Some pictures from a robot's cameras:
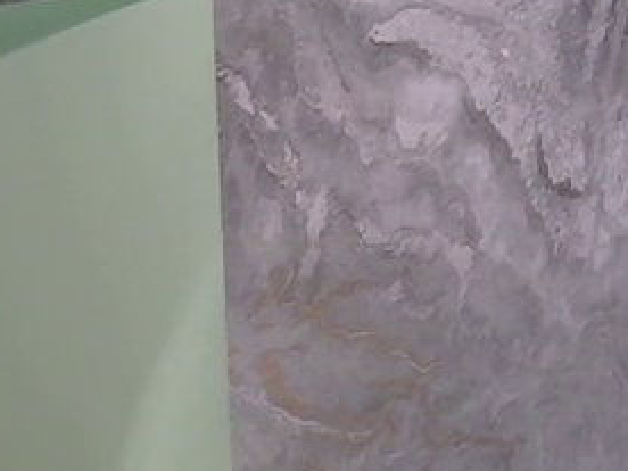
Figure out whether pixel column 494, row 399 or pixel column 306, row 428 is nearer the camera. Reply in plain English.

Should be pixel column 306, row 428.

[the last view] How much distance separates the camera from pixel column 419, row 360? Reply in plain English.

Pixel column 419, row 360 sits about 20.8 centimeters away.

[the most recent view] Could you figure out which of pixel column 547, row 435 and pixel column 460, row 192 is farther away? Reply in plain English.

Pixel column 547, row 435, it's more distant.

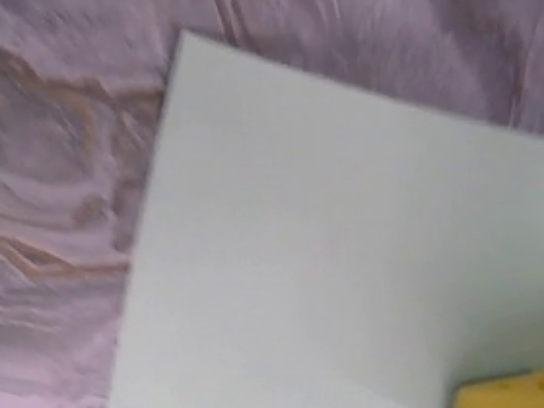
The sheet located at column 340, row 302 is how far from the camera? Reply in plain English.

The sheet located at column 340, row 302 sits about 21.4 centimeters away.

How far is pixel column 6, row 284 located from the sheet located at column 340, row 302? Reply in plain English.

9.3 centimeters

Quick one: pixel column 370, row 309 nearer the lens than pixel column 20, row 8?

nope

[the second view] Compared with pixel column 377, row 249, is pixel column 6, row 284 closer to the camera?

yep

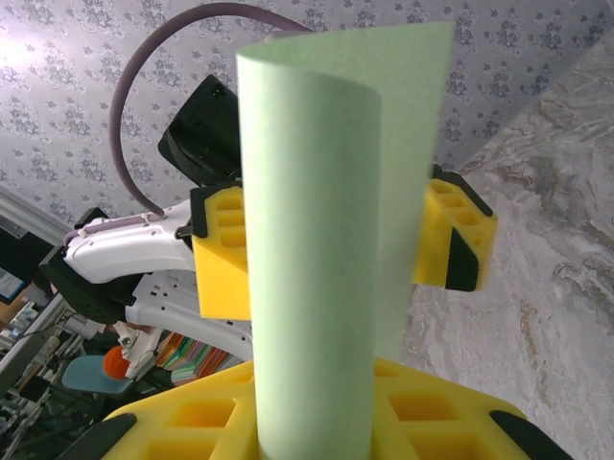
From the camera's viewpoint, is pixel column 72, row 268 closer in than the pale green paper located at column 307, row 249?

nope

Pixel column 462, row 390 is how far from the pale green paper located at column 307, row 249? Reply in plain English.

Looks like 4.6 centimeters.

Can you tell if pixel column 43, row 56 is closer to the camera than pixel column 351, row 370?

nope

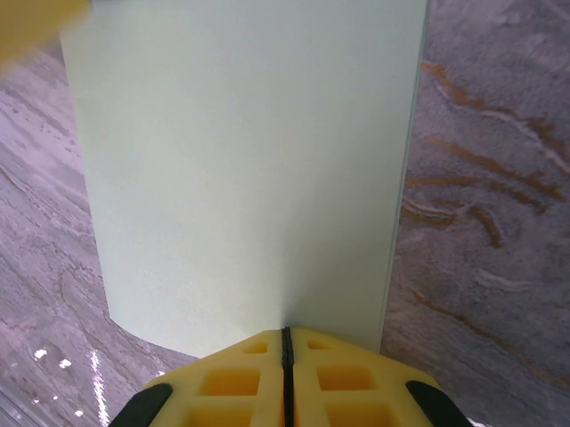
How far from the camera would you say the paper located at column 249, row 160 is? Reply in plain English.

That's 7.9 centimeters.

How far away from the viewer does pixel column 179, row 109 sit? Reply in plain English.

The depth is 8.3 centimeters.

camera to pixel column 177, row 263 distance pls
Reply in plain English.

About 10.4 centimeters from the camera.

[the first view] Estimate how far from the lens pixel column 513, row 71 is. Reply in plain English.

About 20.9 centimeters from the camera.

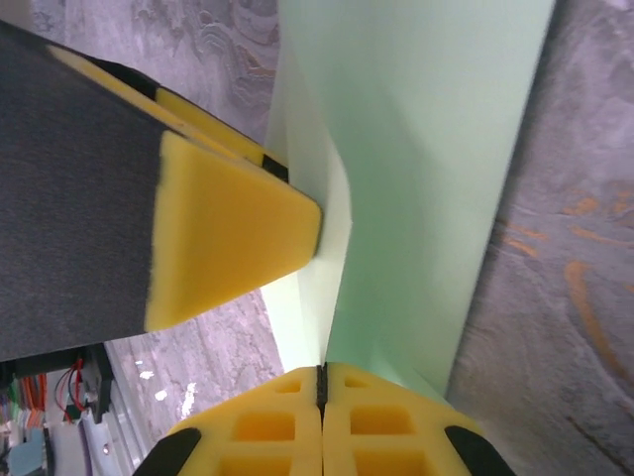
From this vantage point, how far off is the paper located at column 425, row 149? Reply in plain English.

Roughly 9.4 centimeters.

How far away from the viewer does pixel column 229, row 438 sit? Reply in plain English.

About 6.1 centimeters.

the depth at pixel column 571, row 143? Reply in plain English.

That's 7.1 centimeters.

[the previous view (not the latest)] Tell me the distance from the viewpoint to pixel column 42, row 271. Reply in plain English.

Roughly 15.5 centimeters from the viewpoint.

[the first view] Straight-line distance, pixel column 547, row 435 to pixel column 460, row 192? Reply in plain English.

Close to 12.3 centimeters.

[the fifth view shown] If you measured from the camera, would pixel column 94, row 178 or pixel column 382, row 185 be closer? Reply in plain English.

It's pixel column 94, row 178.

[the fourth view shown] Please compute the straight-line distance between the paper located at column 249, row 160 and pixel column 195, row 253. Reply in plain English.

I get 3.5 centimeters.

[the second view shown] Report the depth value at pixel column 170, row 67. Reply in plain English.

It's roughly 19.9 centimeters from the lens.

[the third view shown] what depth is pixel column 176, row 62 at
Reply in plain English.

That's 61.9 centimeters.

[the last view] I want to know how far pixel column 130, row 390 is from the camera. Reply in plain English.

30.8 centimeters, roughly.

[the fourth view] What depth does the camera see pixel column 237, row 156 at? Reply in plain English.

Somewhere near 8.0 centimeters.

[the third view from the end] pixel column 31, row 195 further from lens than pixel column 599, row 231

yep

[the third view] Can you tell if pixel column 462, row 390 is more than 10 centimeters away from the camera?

nope

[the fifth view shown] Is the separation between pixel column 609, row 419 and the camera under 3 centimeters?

nope

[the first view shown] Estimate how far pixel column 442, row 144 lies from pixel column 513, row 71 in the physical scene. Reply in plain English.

Roughly 3.0 centimeters.

